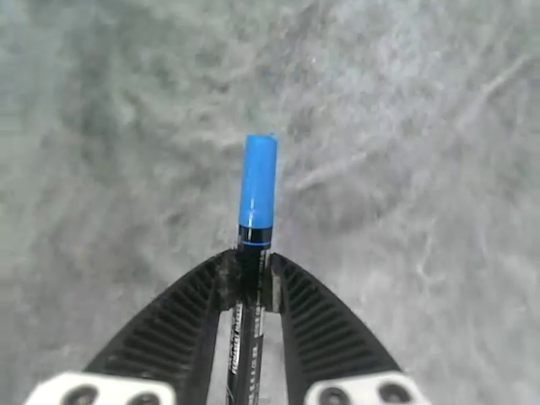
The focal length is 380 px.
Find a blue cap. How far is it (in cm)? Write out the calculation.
Position in the image: (256, 215)
Edge pixels: (255, 228), (260, 135)
Size in pixels = √((260 - 255)² + (228 - 135)²) = 93 px
True size ≈ 3.0 cm
Depth = focal length · true size / size in pixels = 380 · 3.0 / 93 = 12.3 cm
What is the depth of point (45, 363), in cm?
18.9
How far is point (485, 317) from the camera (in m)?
0.187
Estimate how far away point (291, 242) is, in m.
0.169
